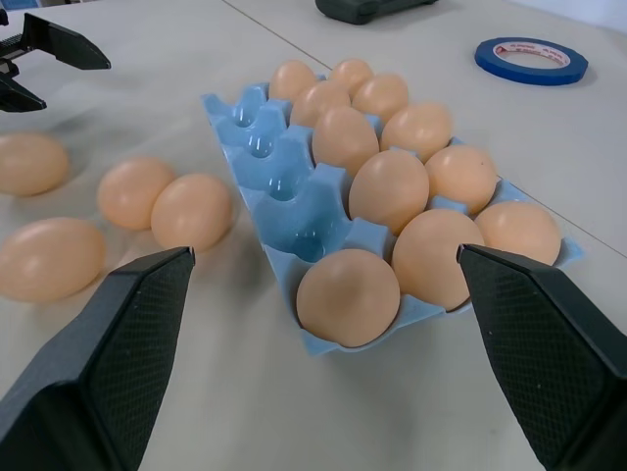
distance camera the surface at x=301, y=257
Somewhere near 0.194 metres.
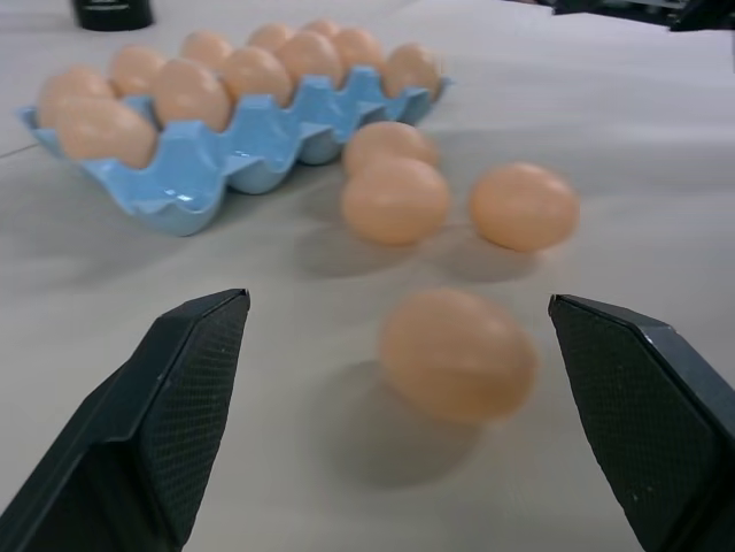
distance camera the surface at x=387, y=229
Somewhere near 0.200 metres.
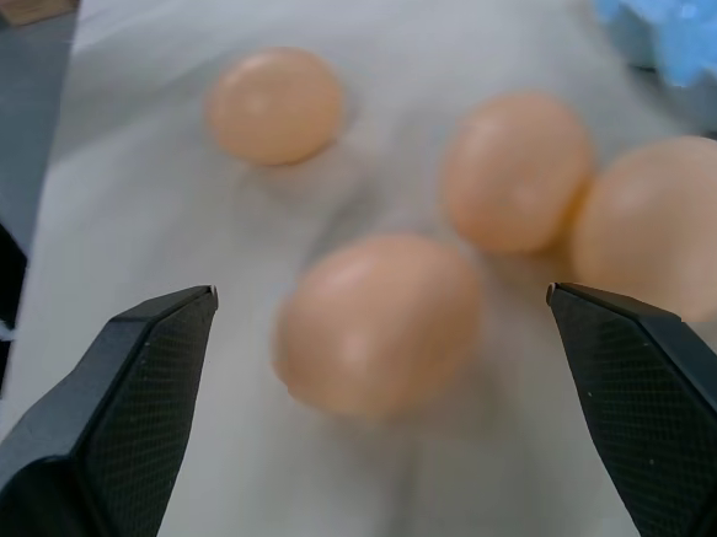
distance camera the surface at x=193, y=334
Somewhere near 0.090 metres.
